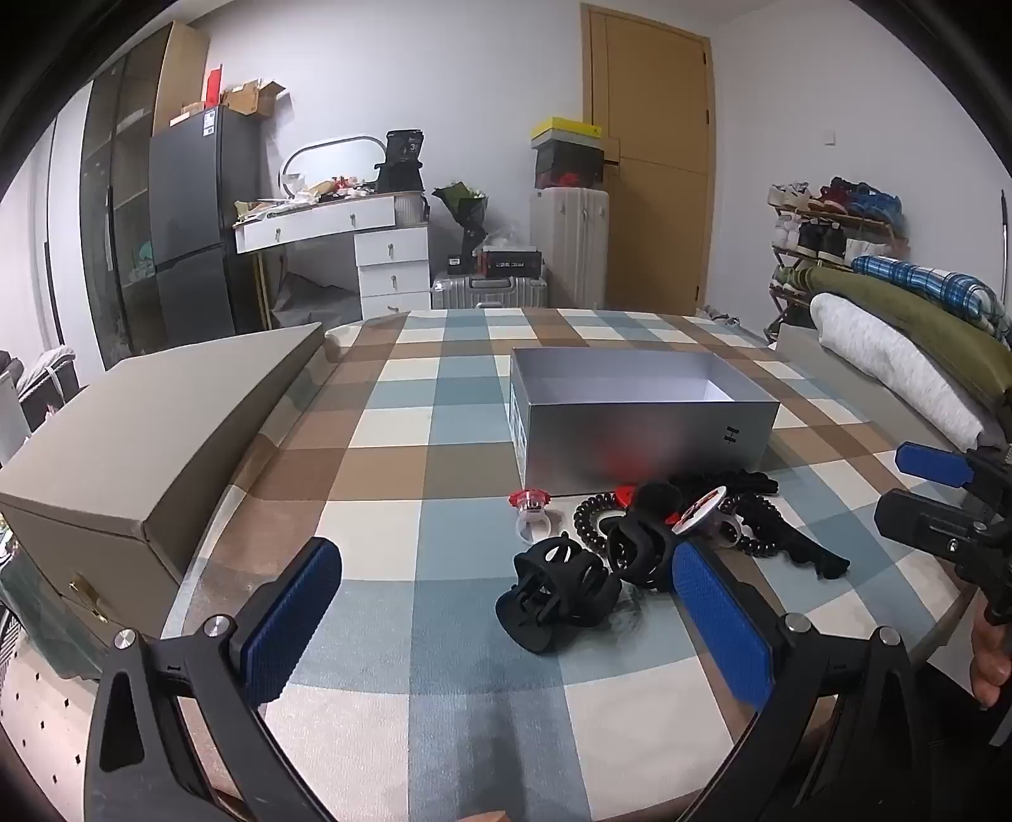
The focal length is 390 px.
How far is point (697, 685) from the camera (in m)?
0.128
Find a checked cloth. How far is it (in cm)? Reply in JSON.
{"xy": [409, 709], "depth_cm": 12.3}
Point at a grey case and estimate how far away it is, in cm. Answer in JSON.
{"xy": [451, 292], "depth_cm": 147.7}
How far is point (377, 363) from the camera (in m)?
0.433
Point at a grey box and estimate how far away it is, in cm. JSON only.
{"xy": [595, 418], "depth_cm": 21.1}
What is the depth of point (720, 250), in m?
2.006
